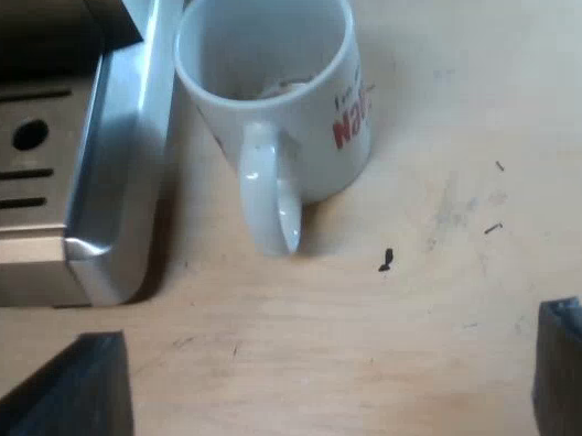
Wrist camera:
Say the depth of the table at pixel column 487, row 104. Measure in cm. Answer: approximately 37 centimetres
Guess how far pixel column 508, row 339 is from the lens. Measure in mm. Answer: approximately 309 millimetres
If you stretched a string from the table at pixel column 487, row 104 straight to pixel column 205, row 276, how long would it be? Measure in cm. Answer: approximately 18 centimetres
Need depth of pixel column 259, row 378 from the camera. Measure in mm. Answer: approximately 323 millimetres
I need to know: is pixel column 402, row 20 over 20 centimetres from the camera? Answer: yep
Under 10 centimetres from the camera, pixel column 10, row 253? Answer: nope
